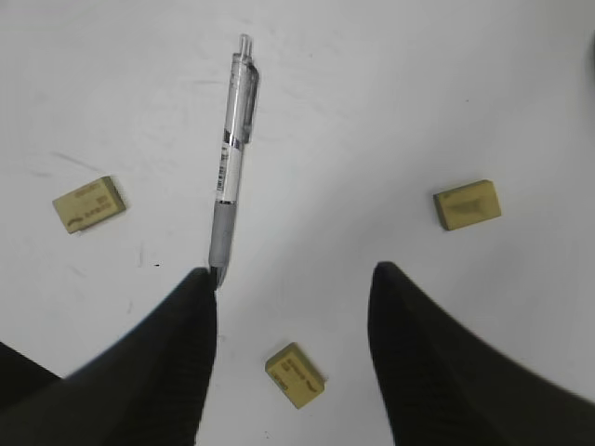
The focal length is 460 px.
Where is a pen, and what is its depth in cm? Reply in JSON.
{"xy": [231, 158], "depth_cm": 26.3}
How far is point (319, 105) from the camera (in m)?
0.261
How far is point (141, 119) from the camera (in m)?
0.258
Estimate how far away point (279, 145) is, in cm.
26.3
